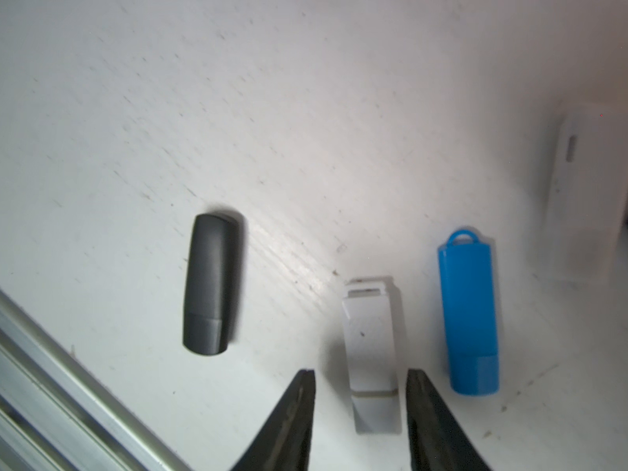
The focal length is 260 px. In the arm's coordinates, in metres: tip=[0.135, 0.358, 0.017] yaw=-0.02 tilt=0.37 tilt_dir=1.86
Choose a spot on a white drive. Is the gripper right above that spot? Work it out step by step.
White drive: pixel (374, 354)
Spot straight below the gripper: (355, 377)
Offset right in the image ~ 0.007 m
Offset up in the image ~ 0.009 m
Image right, in the arm's axes = (cos(yaw), sin(yaw)) = (cos(-0.02), sin(-0.02)) = (1.000, -0.020)
Image up, in the arm's axes = (-sin(yaw), cos(yaw)) = (0.020, 1.000)
Move = offset right * image right + offset up * image up = 0.007 * (1.000, -0.020) + 0.009 * (0.020, 1.000) = (0.007, 0.009) m
Goal = tip + move = (0.135, 0.358) + (0.007, 0.009) = (0.142, 0.367) m
Distance to move = sqrt(0.007**2 + 0.009**2) = 0.011 m
Lined up (within 0.02 m)? 0.011 < 0.02, so yes
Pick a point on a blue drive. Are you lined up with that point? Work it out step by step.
Blue drive: pixel (469, 314)
Spot straight below the gripper: (355, 377)
Offset right in the image ~ 0.038 m
Offset up in the image ~ 0.026 m
Image right, in the arm's axes = (cos(yaw), sin(yaw)) = (cos(-0.02), sin(-0.02)) = (1.000, -0.020)
Image up, in the arm's axes = (-sin(yaw), cos(yaw)) = (0.020, 1.000)
Move = offset right * image right + offset up * image up = 0.038 * (1.000, -0.020) + 0.026 * (0.020, 1.000) = (0.039, 0.025) m
Goal = tip + move = (0.135, 0.358) + (0.039, 0.025) = (0.174, 0.383) m
Distance to move = sqrt(0.039**2 + 0.025**2) = 0.046 m
Lined up (within 0.02 m)? 0.046 >= 0.02, so no
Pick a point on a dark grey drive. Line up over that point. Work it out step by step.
Dark grey drive: pixel (213, 283)
Spot straight below the gripper: (355, 377)
Offset right in the image ~ -0.054 m
Offset up in the image ~ 0.033 m
Image right, in the arm's axes = (cos(yaw), sin(yaw)) = (cos(-0.02), sin(-0.02)) = (1.000, -0.020)
Image up, in the arm's axes = (-sin(yaw), cos(yaw)) = (0.020, 1.000)
Move = offset right * image right + offset up * image up = -0.054 * (1.000, -0.020) + 0.033 * (0.020, 1.000) = (-0.053, 0.034) m
Goal = tip + move = (0.135, 0.358) + (-0.053, 0.034) = (0.082, 0.392) m
Distance to move = sqrt((-0.053)**2 + 0.034**2) = 0.063 m
Lined up to begin with (within 0.02 m)? 0.063 >= 0.02, so no
